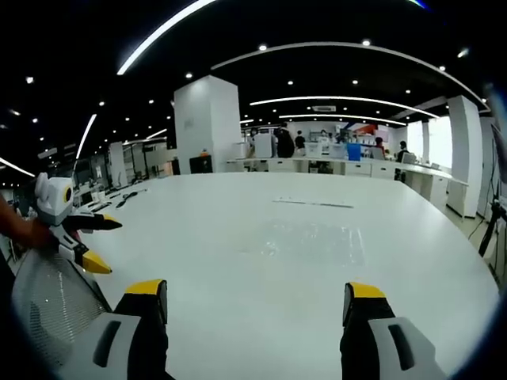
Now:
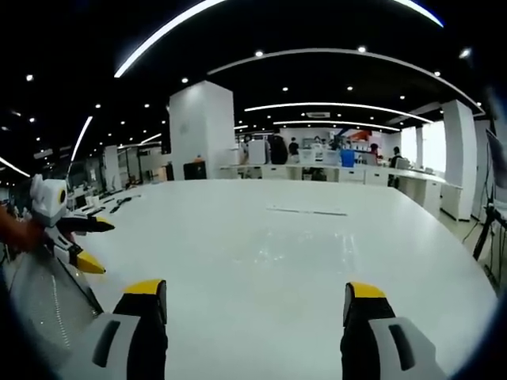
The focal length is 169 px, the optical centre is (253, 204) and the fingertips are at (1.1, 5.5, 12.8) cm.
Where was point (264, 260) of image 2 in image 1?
[270, 253]
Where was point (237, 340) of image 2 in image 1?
[239, 335]
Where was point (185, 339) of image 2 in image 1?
[188, 335]
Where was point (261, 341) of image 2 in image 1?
[265, 336]
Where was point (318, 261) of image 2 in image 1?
[324, 254]
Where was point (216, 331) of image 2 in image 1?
[219, 326]
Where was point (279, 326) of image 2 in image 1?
[283, 320]
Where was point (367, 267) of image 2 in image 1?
[373, 261]
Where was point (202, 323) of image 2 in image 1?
[205, 318]
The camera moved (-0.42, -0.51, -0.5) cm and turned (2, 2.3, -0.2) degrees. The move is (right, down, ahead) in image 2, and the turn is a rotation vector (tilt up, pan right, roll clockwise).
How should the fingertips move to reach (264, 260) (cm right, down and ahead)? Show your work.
Same point in image 1: (270, 253)
Lens distortion: small
Without the rotation = (270, 253) rotated by (-2, -2.3, 0.2) degrees = (263, 259)
Disparity in x = 263 - 264 = -1 px, too small to triangulate
Estimated depth: about 32.8 cm
Right of the camera: about 2.3 cm
Down from the camera: about 11.3 cm
From the fingertips = (right, down, depth) - fingertips = (2.3, 11.3, 32.8) - (1.1, 5.5, 12.8) = (1.2, 5.8, 20.0) cm
Between the fingers? no
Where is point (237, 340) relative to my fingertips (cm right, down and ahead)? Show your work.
Same point in image 1: (239, 335)
Lens distortion: too large to triangulate
Estimated depth: about 15.9 cm
Right of the camera: about -2.1 cm
Down from the camera: about 16.9 cm
From the fingertips = (right, down, depth) - fingertips = (-2.1, 16.9, 15.9) - (1.1, 5.5, 12.8) = (-3.2, 11.4, 3.1) cm
Between the fingers? no
